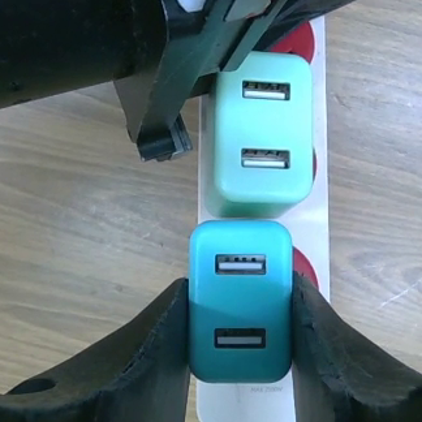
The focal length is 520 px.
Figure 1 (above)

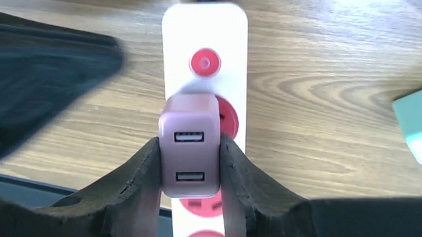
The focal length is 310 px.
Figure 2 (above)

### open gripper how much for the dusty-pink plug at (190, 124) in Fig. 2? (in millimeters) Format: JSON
{"estimate_mm": 24}

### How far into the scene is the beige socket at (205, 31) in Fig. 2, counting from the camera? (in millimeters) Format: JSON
{"estimate_mm": 158}

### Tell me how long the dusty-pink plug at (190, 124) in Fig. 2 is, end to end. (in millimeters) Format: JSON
{"estimate_mm": 48}

